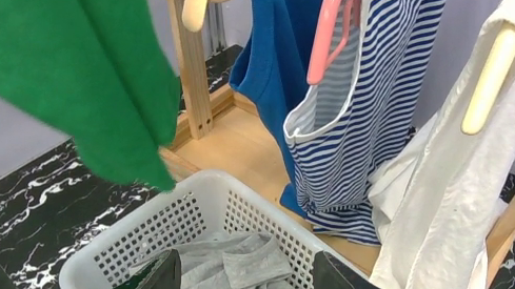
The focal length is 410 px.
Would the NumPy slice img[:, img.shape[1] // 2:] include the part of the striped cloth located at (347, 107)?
Yes.

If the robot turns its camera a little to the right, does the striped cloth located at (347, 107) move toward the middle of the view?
Yes.

